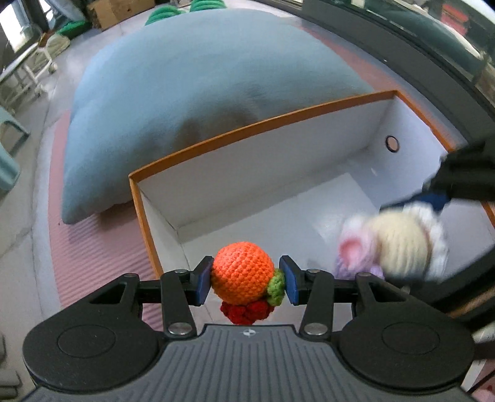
Operator: Is the width of the orange ball toy @ (243, 270) under 7.8 cm?
Robot: Yep
Operator: Direction in the image for moving the orange ball toy @ (243, 270) to the box @ (279, 183)? Answer up or down.
Robot: Up
Operator: Does the orange ball toy @ (243, 270) lie closer to the camera than the box @ (279, 183), or farther from it?
Robot: Closer
